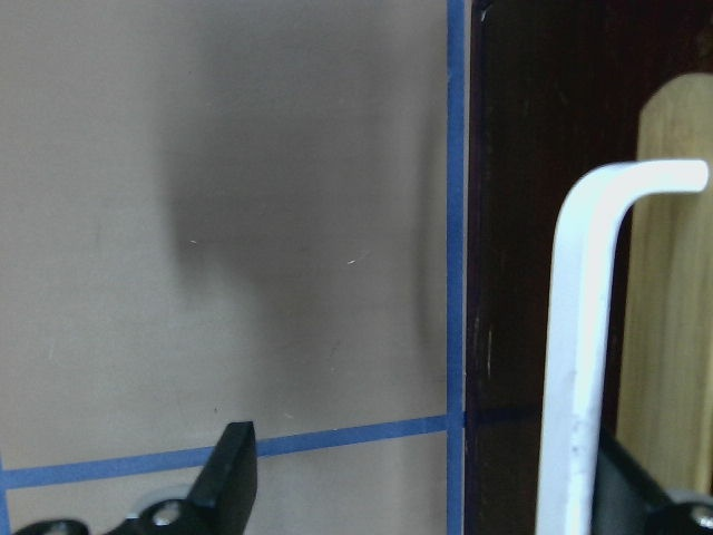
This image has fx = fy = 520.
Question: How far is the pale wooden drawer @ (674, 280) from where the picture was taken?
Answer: 13.8 cm.

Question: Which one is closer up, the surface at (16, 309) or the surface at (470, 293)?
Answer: The surface at (16, 309).

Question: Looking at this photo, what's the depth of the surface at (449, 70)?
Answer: 26.6 cm.

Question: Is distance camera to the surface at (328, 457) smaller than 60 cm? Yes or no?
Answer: Yes.

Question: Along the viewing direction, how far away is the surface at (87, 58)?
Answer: 22.8 cm.

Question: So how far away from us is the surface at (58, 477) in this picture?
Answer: 24.9 cm.

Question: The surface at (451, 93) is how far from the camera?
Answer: 26.7 cm.

